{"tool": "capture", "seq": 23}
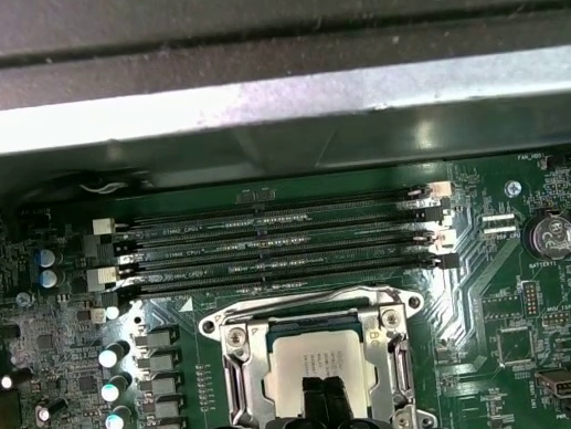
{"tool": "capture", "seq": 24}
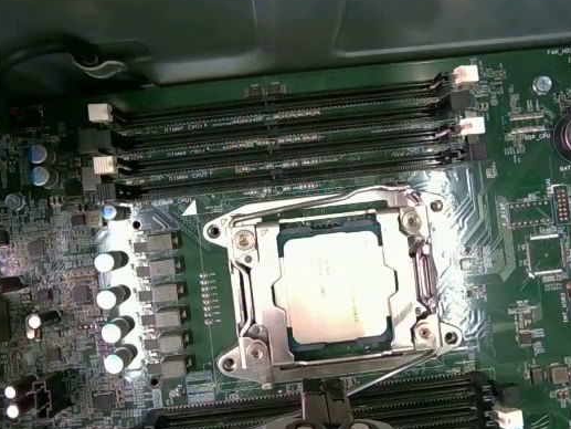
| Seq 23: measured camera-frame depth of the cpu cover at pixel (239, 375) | 7.6 inches |
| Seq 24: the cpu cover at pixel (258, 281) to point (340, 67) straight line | 3.8 inches |
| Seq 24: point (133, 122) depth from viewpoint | 7.2 inches |
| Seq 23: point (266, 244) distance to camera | 7.8 inches |
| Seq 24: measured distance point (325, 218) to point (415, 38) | 3.1 inches |
